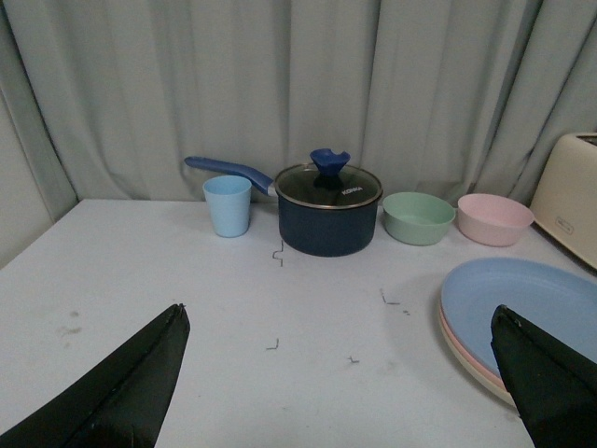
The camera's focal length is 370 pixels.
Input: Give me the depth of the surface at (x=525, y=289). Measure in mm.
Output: around 489 millimeters
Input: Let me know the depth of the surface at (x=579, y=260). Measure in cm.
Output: around 57.2 centimeters
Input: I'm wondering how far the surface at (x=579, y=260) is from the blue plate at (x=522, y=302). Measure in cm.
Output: around 18.4 centimeters
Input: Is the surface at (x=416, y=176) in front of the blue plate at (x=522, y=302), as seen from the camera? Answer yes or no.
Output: no
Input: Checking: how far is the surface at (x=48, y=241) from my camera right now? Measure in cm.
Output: around 60.9 centimeters
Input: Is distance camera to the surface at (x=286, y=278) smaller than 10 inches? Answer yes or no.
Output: no
